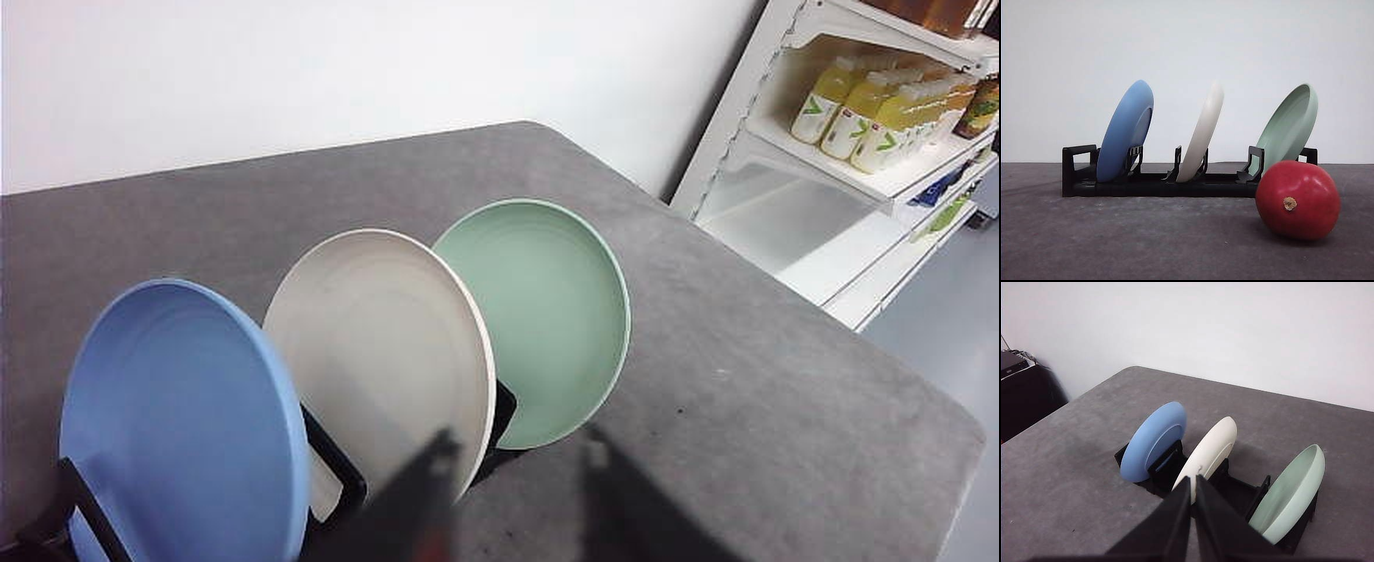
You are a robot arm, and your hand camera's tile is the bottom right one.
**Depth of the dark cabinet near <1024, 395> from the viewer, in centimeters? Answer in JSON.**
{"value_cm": 161.9}

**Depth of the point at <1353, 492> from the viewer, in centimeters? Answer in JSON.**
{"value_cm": 51.5}

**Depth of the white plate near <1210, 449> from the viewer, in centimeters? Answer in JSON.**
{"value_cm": 42.2}

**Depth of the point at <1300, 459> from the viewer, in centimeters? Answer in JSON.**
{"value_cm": 47.0}

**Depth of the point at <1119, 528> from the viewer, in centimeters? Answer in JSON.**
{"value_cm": 52.8}

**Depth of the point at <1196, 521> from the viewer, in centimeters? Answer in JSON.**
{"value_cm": 11.7}

